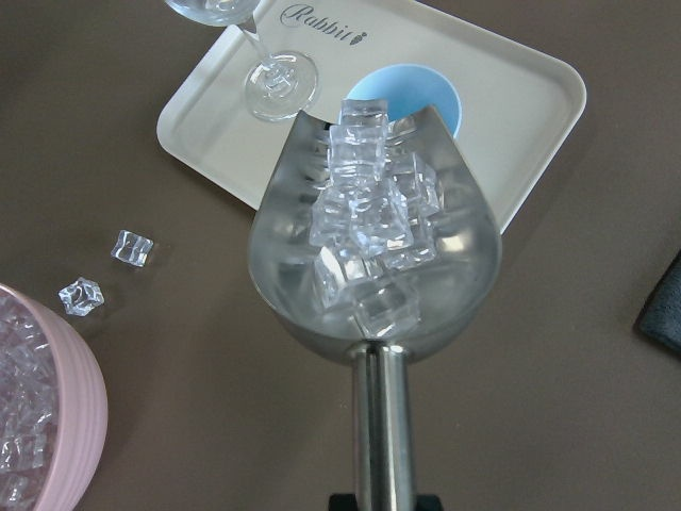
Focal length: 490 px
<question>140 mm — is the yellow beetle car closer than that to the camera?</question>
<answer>I can't see the yellow beetle car here.</answer>
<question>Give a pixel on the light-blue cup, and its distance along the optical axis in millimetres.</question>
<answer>column 421, row 93, 322 mm</answer>
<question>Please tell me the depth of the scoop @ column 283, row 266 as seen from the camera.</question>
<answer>154 mm</answer>
